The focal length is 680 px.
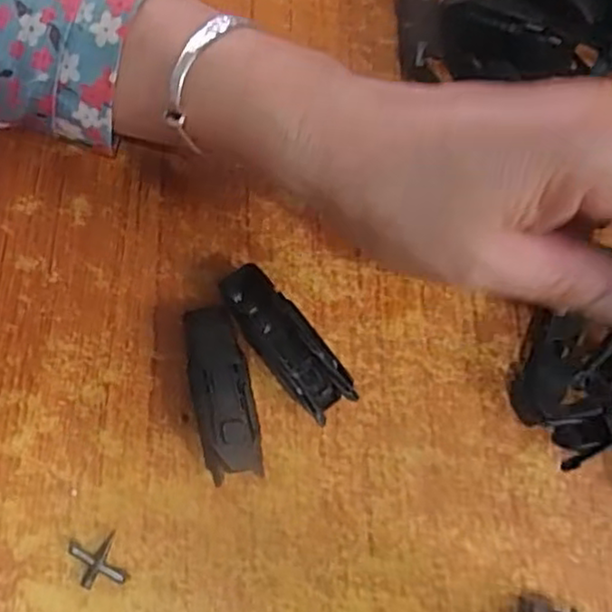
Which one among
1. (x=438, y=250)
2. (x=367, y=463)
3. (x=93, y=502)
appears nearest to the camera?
(x=438, y=250)

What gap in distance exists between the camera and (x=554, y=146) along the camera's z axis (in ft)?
0.675

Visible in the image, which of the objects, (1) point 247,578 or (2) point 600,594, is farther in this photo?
(2) point 600,594

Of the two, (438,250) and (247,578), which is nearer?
(438,250)

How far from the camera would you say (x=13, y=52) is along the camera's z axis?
0.235 meters

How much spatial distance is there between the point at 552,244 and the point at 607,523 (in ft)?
0.422

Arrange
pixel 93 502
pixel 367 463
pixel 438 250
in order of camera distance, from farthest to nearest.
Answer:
pixel 367 463
pixel 93 502
pixel 438 250

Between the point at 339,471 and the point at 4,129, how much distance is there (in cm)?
20.4

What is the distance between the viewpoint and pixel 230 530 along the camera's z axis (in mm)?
265

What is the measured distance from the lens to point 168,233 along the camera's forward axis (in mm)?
290

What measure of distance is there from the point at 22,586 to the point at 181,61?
19.9cm

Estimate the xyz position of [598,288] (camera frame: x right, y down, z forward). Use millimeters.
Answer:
(88, -7, 239)

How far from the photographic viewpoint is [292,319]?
0.910 ft

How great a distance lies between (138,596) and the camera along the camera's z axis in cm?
25.0

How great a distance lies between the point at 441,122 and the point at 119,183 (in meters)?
0.143

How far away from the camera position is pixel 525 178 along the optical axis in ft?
0.679

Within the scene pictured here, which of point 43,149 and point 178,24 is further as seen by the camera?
point 43,149

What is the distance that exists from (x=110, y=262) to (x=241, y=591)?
0.137 m

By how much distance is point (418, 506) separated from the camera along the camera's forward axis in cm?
28.5

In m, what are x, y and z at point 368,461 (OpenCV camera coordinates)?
(0.021, 0.060, 0.284)

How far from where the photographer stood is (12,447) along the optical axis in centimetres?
25.2

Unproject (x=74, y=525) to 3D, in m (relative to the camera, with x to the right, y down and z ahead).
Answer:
(-0.088, 0.083, 0.251)

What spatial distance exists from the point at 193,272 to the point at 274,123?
0.288 feet
